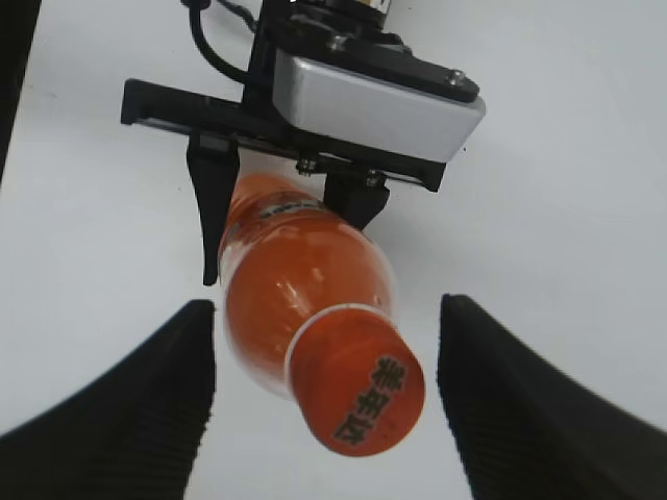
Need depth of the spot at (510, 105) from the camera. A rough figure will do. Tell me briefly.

Around 14 inches.

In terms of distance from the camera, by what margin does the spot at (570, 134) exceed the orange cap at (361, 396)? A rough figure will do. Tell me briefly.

It's 10 inches deeper.

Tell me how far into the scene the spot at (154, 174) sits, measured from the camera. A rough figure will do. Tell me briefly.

Looks like 13 inches.

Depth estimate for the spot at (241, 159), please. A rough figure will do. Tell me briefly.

I'd estimate 13 inches.

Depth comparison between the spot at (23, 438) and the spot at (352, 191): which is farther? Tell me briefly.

The more distant is the spot at (352, 191).

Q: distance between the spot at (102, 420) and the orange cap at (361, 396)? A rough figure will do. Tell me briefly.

roughly 2 inches

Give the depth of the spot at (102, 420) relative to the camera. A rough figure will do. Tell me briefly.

3 inches from the camera.

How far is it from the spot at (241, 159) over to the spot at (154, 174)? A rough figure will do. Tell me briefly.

It comes to 2 inches.

